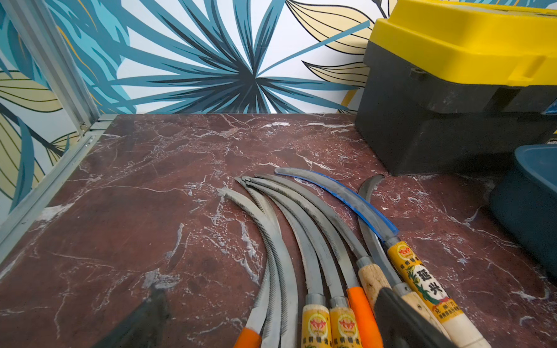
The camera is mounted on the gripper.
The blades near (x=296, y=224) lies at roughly 9.1 inches from the camera.
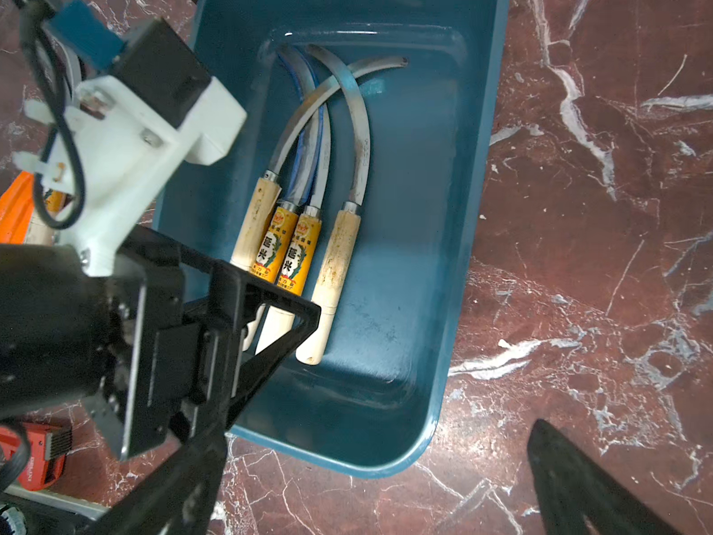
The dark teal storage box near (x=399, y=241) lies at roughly 10.6 inches from the camera.
